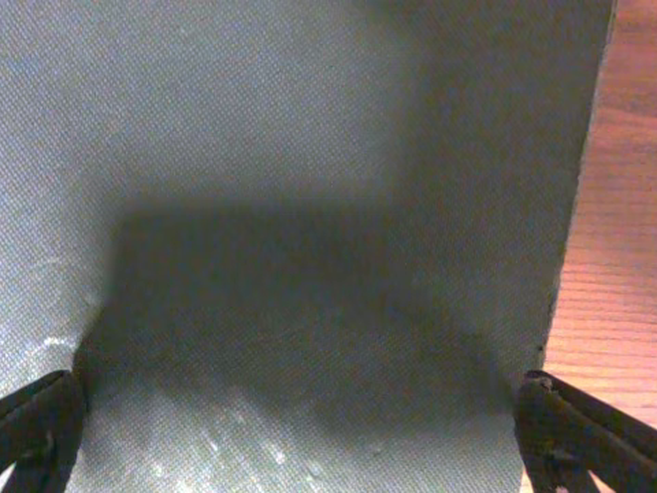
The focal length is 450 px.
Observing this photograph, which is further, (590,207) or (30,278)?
(590,207)

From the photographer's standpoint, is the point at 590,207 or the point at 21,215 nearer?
the point at 21,215

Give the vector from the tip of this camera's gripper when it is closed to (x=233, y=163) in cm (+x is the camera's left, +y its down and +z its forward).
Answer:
(1.4, -5.2, 0.0)

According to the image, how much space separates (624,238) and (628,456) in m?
0.147

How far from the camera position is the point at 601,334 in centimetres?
18.9

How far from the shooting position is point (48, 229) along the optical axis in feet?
0.303

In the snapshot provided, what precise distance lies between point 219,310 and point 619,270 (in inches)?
6.68

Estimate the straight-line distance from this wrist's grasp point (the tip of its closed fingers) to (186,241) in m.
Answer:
0.043

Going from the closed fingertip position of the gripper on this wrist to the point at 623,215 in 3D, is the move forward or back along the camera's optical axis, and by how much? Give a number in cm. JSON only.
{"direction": "forward", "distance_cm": 9.3}

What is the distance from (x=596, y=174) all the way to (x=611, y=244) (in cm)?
2.9

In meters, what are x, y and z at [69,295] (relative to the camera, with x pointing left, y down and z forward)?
(0.057, 0.011, 0.093)

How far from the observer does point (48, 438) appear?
80 mm

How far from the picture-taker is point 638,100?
186 millimetres

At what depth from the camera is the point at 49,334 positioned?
92 millimetres

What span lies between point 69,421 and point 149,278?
33mm

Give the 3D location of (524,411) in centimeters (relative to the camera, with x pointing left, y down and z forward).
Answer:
(-4.1, 3.5, 9.6)

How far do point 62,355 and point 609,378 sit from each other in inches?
7.90

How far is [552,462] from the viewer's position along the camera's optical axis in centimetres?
8.7

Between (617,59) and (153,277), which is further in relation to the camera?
(617,59)

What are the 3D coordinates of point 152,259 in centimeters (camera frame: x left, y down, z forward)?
(3.8, 0.3, 9.4)

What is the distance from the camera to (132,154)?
93 mm

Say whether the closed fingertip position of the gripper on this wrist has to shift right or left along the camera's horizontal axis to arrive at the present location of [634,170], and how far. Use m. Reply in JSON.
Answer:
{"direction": "right", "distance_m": 0.130}

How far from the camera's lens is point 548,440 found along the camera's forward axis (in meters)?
0.087

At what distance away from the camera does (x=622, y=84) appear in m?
0.186
